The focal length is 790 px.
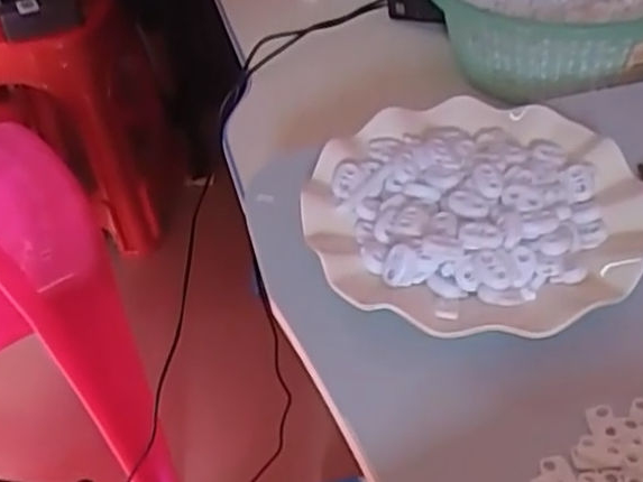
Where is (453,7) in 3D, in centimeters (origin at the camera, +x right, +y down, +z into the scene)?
(10.9, -19.2, 64.1)

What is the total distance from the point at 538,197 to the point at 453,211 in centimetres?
4.4

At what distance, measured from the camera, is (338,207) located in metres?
0.423

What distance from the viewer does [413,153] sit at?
44.2 centimetres

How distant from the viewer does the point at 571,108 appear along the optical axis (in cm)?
51.2

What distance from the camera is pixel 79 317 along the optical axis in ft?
3.178

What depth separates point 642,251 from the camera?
1.256ft

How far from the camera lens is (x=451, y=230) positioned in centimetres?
39.0

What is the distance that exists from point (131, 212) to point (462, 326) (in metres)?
1.435

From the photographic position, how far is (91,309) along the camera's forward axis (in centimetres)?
97.1

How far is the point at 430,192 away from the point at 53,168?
84.9 cm

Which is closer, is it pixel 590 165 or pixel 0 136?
pixel 590 165

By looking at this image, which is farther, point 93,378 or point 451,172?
point 93,378

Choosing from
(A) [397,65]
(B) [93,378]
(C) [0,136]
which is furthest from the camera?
(C) [0,136]

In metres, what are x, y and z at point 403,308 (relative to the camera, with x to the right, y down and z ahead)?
(0.038, 0.032, 0.364)

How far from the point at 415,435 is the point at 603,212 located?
0.158m

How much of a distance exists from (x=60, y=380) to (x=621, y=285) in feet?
2.115

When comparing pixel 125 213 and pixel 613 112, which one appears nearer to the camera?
pixel 613 112

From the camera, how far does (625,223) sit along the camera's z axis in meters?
0.400

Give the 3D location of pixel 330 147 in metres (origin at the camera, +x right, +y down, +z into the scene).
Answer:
(0.005, -0.054, 0.449)

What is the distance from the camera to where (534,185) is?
410mm

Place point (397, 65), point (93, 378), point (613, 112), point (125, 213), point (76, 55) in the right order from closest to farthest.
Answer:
point (613, 112) < point (397, 65) < point (93, 378) < point (76, 55) < point (125, 213)

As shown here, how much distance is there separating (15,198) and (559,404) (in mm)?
981
